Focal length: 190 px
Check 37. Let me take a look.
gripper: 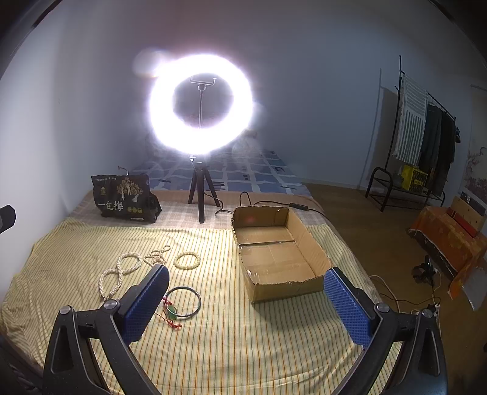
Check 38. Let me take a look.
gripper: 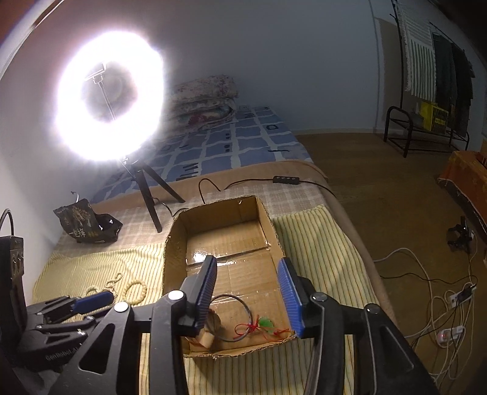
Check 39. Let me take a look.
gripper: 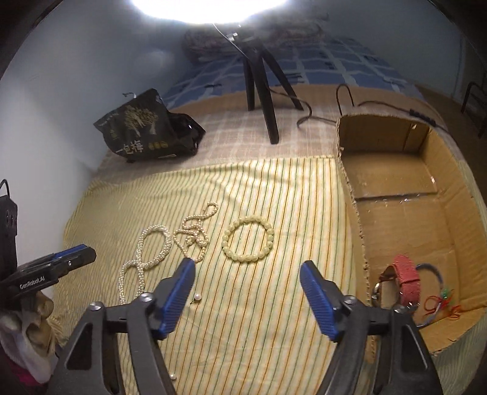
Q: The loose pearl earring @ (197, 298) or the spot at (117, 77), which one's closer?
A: the loose pearl earring @ (197, 298)
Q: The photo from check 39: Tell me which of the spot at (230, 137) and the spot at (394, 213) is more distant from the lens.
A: the spot at (230, 137)
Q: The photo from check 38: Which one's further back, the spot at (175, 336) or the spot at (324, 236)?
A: the spot at (324, 236)
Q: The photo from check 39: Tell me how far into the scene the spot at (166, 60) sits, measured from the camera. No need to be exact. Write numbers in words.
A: sixty-five centimetres
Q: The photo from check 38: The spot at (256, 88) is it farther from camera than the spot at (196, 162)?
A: yes
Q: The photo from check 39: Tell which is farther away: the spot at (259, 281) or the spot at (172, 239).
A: the spot at (172, 239)
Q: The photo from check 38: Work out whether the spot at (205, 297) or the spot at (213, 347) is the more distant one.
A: the spot at (213, 347)
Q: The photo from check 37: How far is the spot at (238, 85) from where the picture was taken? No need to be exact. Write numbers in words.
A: forty-one centimetres
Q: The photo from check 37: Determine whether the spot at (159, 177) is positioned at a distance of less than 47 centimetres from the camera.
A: no
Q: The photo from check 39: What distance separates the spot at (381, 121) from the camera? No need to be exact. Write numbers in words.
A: eighteen centimetres
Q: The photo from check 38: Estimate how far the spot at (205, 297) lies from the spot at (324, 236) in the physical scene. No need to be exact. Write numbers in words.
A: twenty-nine centimetres
